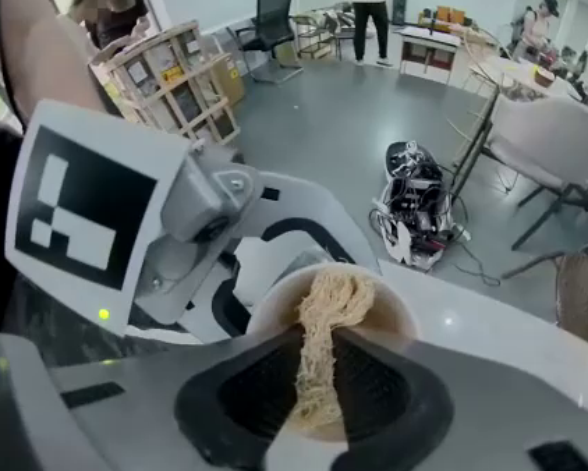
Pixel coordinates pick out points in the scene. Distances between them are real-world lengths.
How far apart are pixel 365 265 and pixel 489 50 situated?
5.05m

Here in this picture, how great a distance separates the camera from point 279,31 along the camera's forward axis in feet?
5.14

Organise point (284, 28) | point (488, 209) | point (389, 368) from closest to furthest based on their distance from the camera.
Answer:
point (389, 368) → point (488, 209) → point (284, 28)

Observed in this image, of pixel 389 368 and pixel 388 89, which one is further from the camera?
pixel 388 89

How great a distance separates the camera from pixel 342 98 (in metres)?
1.62

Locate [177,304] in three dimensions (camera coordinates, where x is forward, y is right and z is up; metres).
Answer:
(0.107, -0.063, -0.038)

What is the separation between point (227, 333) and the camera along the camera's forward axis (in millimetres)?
120

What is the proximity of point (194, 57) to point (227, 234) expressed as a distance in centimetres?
155.7

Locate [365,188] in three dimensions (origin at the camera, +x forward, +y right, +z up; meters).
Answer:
(1.123, 0.404, 0.263)

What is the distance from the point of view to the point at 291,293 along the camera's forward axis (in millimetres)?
118

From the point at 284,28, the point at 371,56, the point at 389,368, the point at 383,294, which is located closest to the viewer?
the point at 389,368

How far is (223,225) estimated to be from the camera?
97mm

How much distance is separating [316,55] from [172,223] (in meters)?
3.60

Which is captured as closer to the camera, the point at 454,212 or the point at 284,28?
the point at 454,212

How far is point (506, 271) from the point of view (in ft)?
2.40

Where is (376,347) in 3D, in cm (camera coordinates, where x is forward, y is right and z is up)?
(7.7, 3.3, -4.7)

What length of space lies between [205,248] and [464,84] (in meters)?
2.76

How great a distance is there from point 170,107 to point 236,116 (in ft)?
2.38

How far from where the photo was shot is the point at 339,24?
2367mm

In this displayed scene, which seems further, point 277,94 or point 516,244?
point 277,94

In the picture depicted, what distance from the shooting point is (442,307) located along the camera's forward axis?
0.535 feet

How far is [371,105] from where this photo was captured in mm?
1502

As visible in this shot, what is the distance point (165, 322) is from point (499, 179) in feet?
5.38
